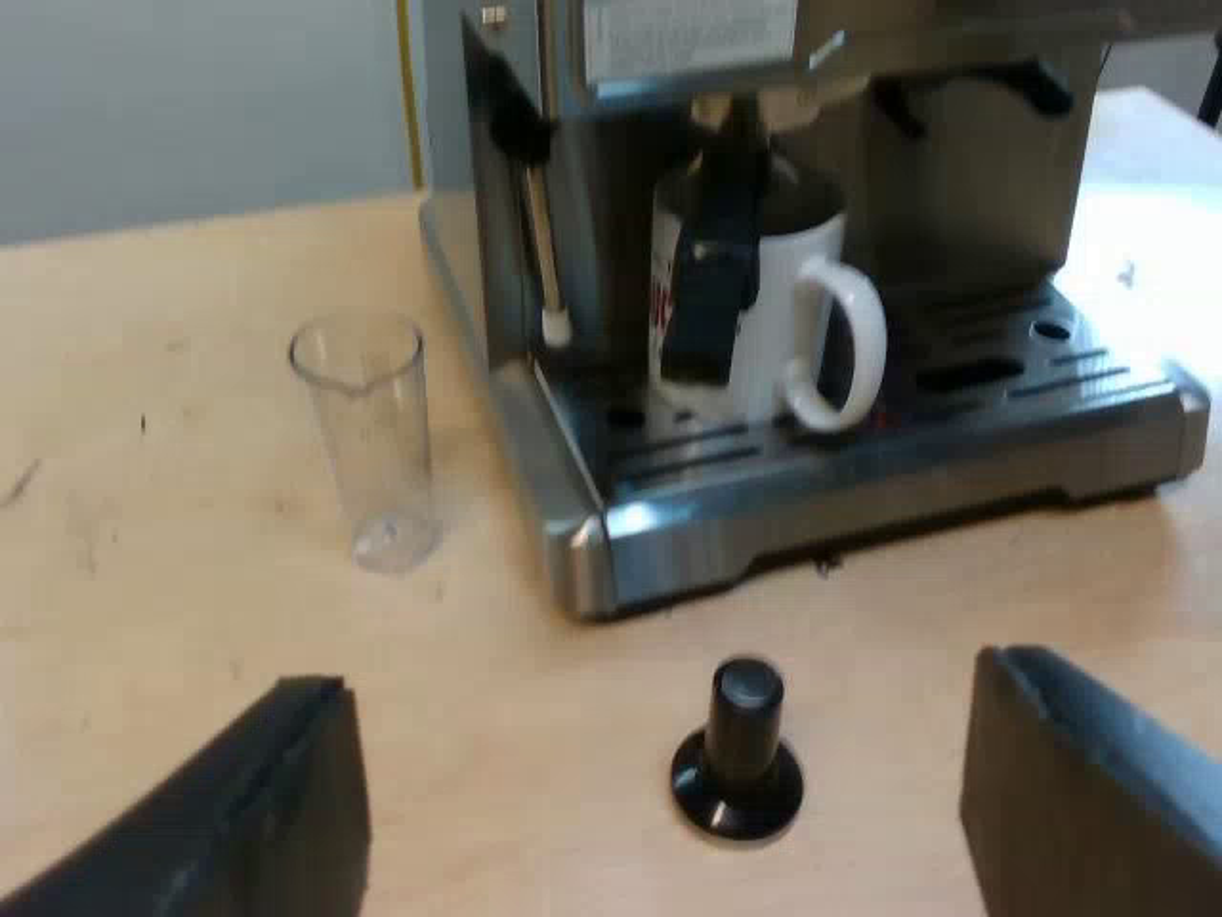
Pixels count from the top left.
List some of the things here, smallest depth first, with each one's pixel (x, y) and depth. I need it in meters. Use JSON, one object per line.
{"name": "black portafilter", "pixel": [716, 256], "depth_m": 0.354}
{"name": "black coffee tamper", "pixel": [736, 778], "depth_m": 0.409}
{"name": "white mug", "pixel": [779, 341], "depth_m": 0.483}
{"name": "clear glass cup", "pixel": [365, 373], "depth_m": 0.484}
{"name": "silver espresso machine", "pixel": [953, 132], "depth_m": 0.541}

